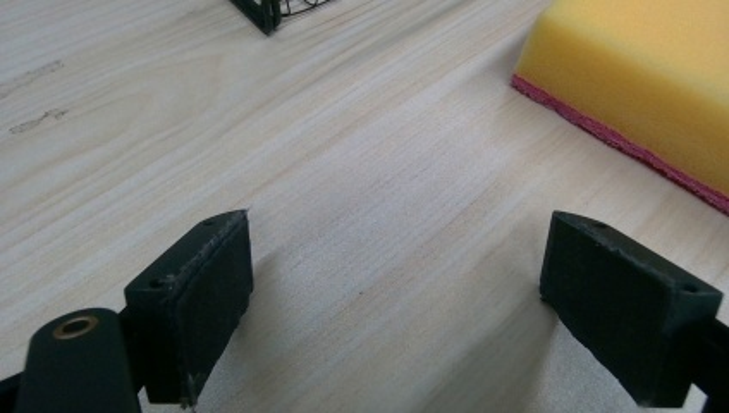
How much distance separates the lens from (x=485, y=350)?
0.098m

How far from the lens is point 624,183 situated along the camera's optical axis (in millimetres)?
121

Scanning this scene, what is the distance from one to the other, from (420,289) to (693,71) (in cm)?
9.7

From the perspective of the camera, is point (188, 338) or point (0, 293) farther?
point (0, 293)

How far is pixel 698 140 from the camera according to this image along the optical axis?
0.107 meters

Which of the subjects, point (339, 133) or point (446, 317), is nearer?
point (446, 317)

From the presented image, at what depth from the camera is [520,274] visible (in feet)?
0.352

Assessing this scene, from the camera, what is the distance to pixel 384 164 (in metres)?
0.125

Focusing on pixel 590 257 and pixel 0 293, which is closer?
pixel 590 257

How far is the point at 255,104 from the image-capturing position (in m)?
0.137

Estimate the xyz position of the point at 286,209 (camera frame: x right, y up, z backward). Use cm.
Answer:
(-2.5, -0.1, -11.7)

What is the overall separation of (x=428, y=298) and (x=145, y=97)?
0.125 metres

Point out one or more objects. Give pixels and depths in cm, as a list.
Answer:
- sponge [635,78]: 10.8 cm

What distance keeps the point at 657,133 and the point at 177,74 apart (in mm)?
168

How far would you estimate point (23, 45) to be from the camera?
0.152 m

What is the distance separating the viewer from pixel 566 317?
0.288 feet

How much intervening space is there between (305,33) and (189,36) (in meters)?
0.048

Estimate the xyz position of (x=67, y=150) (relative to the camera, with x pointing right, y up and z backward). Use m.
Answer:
(-0.102, 0.019, -0.127)
